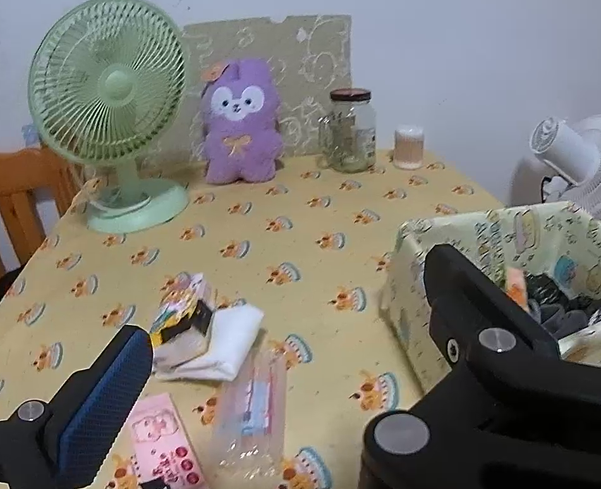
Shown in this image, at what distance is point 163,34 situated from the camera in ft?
1.358

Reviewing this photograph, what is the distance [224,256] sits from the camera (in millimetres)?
454

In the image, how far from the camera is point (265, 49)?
0.649 m

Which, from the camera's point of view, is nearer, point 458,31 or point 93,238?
point 93,238

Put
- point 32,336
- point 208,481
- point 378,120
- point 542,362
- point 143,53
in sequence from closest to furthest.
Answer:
point 542,362 → point 208,481 → point 32,336 → point 143,53 → point 378,120

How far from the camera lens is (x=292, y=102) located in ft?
2.323

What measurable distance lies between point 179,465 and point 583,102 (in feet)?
3.729

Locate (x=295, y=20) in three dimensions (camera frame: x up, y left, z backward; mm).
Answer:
(408, 11, -630)

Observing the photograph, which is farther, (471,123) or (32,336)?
(471,123)

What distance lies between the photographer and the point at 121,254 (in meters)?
0.467

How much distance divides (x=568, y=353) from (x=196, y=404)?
0.253 m

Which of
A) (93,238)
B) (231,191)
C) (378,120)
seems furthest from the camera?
(378,120)

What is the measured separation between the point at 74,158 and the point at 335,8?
0.524 metres

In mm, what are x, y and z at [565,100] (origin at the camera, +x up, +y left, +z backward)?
(359, -684, -780)

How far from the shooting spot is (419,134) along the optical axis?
0.647m

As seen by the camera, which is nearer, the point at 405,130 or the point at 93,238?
the point at 93,238

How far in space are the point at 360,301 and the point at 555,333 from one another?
0.610ft

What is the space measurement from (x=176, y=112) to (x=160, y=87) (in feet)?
0.163

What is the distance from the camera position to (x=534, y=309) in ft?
0.864

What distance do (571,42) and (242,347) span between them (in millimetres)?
1015

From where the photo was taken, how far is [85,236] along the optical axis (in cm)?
51.1

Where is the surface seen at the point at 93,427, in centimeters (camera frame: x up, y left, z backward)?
(-4.4, 4.8, -7.5)

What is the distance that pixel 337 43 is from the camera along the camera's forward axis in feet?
2.175
